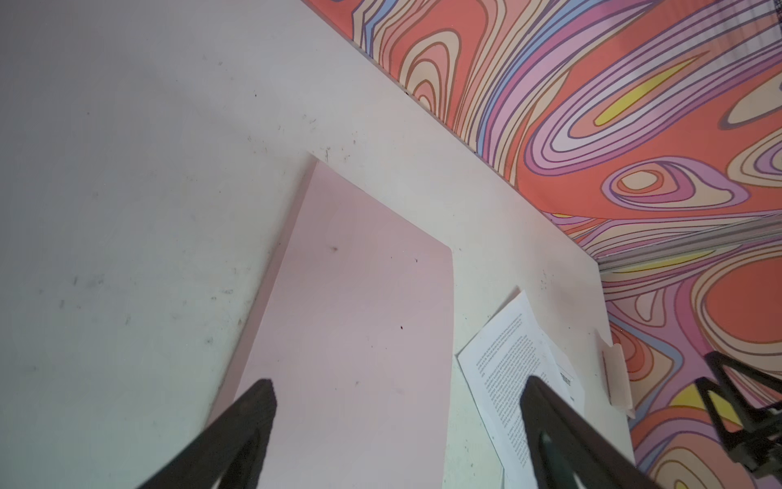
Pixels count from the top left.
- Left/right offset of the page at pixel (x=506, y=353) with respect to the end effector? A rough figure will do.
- 18 centimetres to the right.
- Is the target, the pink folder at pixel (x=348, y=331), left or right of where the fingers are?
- Left.
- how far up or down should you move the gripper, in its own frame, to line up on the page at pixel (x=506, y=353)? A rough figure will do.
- 26 centimetres down.
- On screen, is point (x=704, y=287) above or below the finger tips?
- Above.
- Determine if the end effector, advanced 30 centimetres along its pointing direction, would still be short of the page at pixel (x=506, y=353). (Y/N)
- N.
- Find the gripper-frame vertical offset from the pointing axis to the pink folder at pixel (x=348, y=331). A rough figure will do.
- 12 centimetres down.
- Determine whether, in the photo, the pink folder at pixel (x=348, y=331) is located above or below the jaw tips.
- Above.
